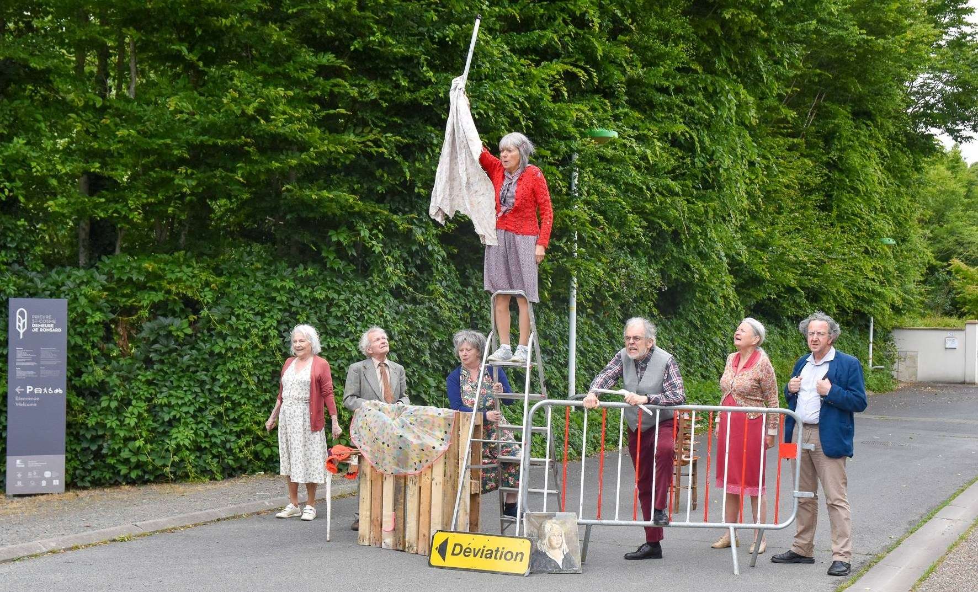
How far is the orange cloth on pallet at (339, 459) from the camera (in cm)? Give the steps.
Edges: (345, 446), (346, 478)
Physical size: about 27.2 cm
Size in pixels = sqrt((346 - 345)^2 + (478 - 446)^2) = 32 px
Focal length: about 1930 px
Depth = focal length * physical size / size in pixels = 1930 * 27.2 / 32 = 1640.5 cm
